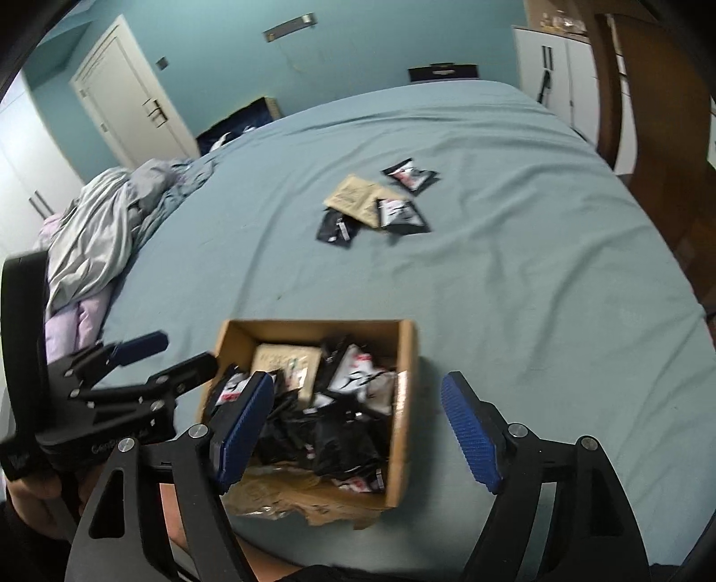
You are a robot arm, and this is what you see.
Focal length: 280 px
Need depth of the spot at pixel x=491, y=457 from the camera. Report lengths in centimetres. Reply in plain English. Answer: From the lens, the spot at pixel x=491, y=457 is about 6.5 centimetres away.
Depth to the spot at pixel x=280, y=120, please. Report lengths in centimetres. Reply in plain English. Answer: The spot at pixel x=280, y=120 lies at roughly 82.6 centimetres from the camera.
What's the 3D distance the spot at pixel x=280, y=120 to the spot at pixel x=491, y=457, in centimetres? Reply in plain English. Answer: Measured in 3D, the distance from the spot at pixel x=280, y=120 to the spot at pixel x=491, y=457 is 109.8 centimetres.
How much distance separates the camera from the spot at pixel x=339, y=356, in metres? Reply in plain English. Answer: Measured from the camera, the spot at pixel x=339, y=356 is 0.217 metres away.
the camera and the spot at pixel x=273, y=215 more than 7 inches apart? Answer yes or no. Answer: Yes.
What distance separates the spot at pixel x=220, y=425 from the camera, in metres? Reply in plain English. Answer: Seen from the camera, the spot at pixel x=220, y=425 lies at a depth of 0.077 metres.
